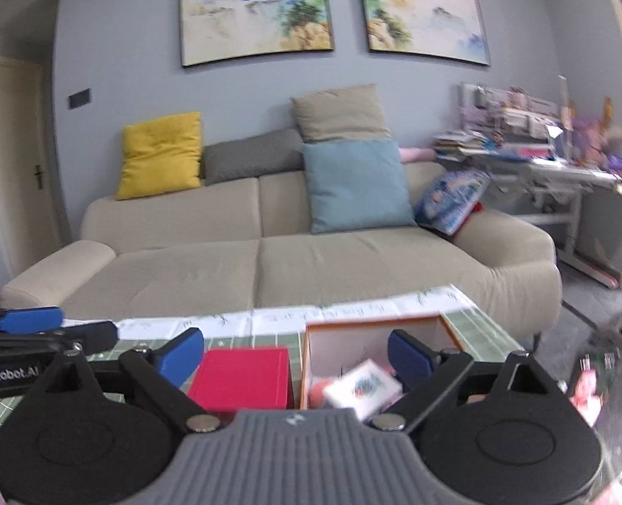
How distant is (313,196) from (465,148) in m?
0.783

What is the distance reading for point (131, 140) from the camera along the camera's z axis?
1.324 metres

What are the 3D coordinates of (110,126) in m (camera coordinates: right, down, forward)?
(-1.074, -0.691, 1.357)

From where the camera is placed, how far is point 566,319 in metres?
1.110

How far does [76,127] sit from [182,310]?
1.439 metres

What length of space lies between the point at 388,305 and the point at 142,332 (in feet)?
1.913

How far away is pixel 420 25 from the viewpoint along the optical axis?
132.2 centimetres

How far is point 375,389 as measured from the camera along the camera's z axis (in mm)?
396

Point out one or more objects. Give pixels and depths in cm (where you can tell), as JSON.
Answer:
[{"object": "red box", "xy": [242, 378], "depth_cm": 34.6}, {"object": "door", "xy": [15, 159]}, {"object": "white tissue pack", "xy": [363, 388], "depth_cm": 39.4}, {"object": "green checked table cloth", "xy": [259, 336], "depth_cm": 63.1}, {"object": "cluttered desk", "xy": [546, 159], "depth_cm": 95.1}, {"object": "beige sofa", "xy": [259, 260], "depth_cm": 105.3}]

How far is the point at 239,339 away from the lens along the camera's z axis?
0.622 meters

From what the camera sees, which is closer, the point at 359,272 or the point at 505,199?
the point at 359,272

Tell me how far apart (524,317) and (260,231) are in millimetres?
1095

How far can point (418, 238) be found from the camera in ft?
3.683

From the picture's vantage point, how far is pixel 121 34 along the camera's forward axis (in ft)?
3.895

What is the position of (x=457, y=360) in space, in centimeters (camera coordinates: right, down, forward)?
(4.3, 3.2, 8.2)

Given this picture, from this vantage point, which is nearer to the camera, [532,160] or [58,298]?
[58,298]

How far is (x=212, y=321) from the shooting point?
0.699 m

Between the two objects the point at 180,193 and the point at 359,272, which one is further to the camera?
the point at 180,193
